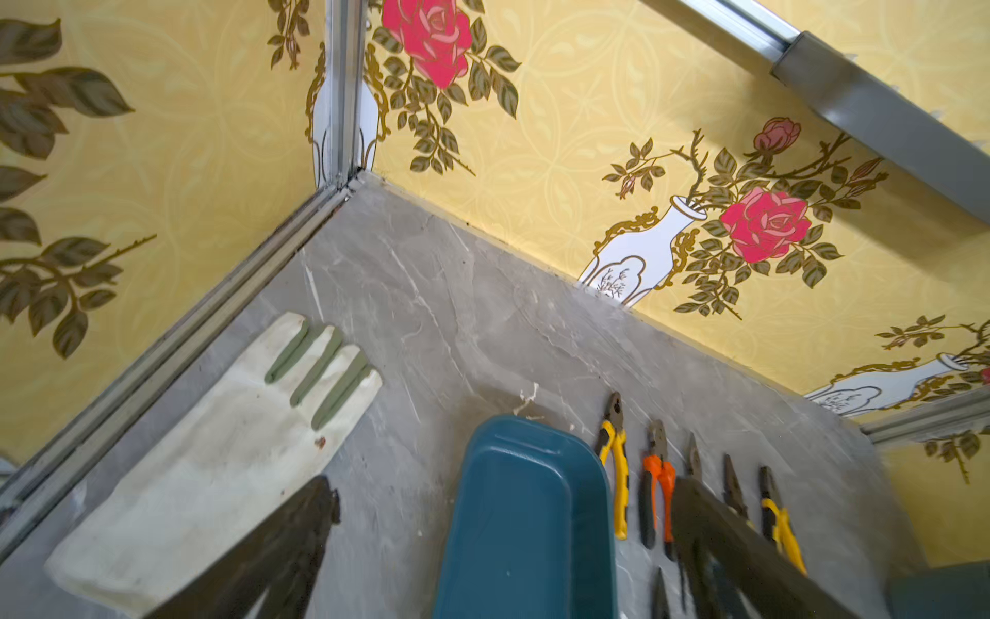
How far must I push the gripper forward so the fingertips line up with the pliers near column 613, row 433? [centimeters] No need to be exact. Approximately 28 cm.
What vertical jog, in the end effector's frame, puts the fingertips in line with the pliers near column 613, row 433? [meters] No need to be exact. Shift 0.28 m down.
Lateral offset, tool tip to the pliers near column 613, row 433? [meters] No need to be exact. 0.16 m right or so.
